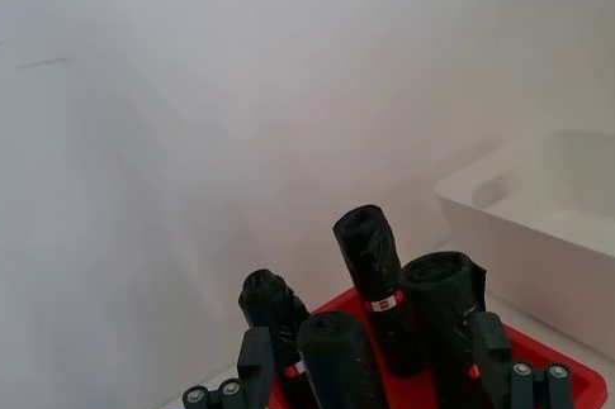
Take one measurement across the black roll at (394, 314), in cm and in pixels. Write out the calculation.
Actual span ~ 15.8 cm
Edge pixels: (353, 209), (417, 372)
Span in pixels = sqrt((417 - 353)**2 + (372 - 209)**2) = 175 px
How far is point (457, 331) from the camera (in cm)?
30.9
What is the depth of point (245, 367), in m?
0.164
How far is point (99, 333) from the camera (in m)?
0.469
